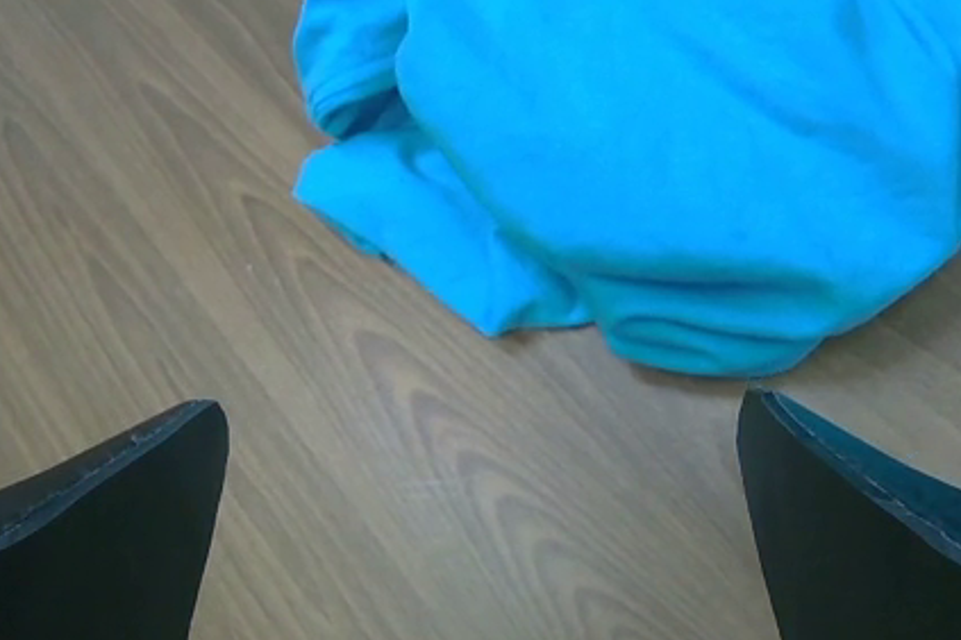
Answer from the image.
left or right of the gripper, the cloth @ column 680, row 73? Right.
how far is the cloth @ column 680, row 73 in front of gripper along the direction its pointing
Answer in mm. 123mm.
